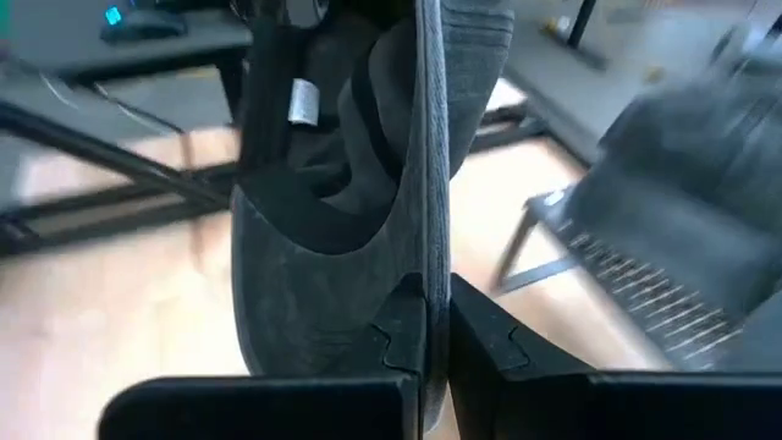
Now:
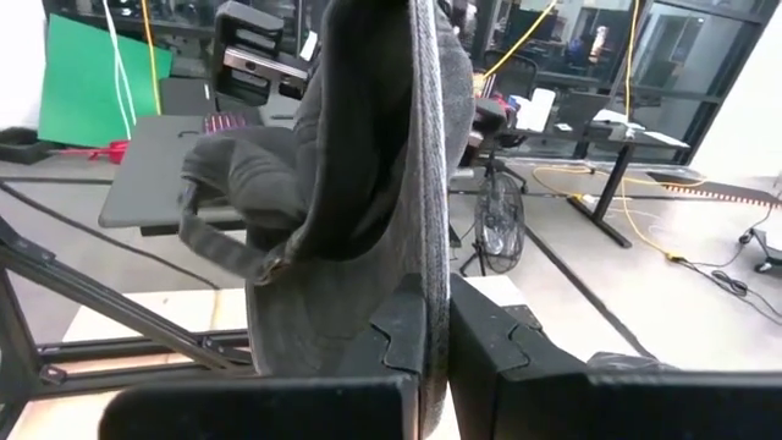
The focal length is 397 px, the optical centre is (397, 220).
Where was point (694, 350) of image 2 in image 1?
hidden
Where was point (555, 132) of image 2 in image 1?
out of view
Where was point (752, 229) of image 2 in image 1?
[731, 30]
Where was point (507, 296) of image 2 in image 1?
[507, 96]
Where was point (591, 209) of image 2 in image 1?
[567, 35]
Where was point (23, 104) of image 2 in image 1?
out of view
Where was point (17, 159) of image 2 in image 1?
out of view
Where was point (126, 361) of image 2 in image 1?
[102, 212]
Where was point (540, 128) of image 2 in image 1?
out of view
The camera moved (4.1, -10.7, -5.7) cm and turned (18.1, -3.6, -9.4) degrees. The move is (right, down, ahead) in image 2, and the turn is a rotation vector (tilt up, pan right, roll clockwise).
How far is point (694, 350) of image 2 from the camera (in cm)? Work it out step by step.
Match in image 1: hidden, so can't triangulate
Depth by eye ≈ 204.3 cm
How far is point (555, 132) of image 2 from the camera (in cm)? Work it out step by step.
Match in image 1: out of view, so can't triangulate
Depth by eye ≈ 239.9 cm
